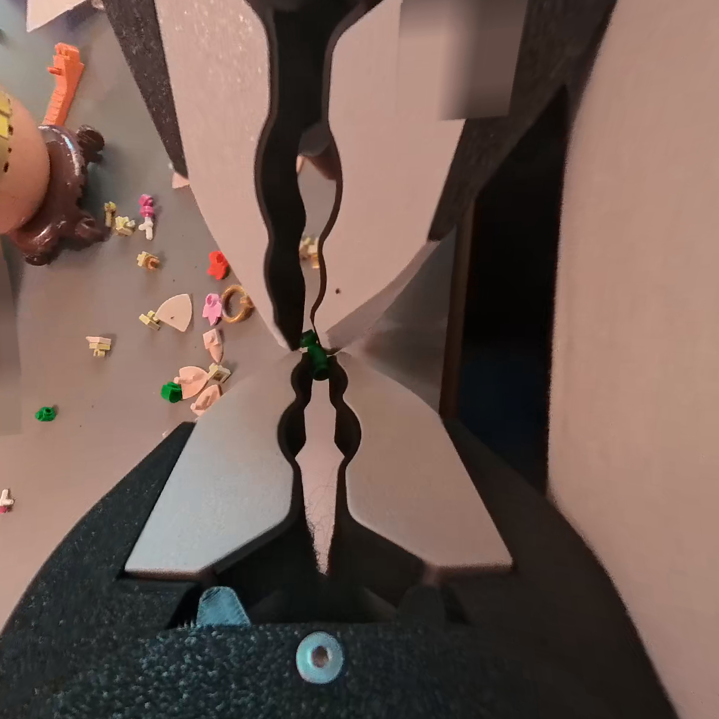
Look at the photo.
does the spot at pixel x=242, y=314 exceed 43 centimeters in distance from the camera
nope
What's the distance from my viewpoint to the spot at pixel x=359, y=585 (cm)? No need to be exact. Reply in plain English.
Around 15 centimeters.
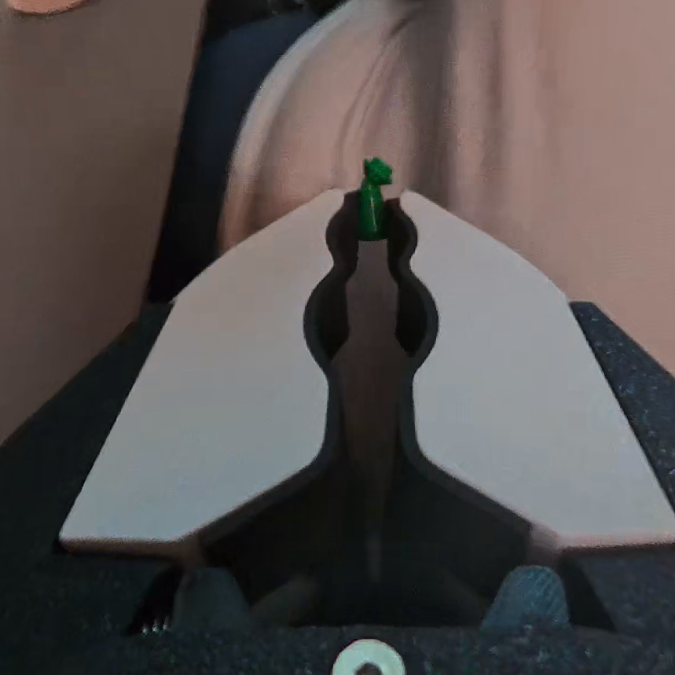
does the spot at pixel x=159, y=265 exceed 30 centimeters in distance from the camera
nope
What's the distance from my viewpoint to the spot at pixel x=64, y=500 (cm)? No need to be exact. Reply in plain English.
Around 7 centimeters.
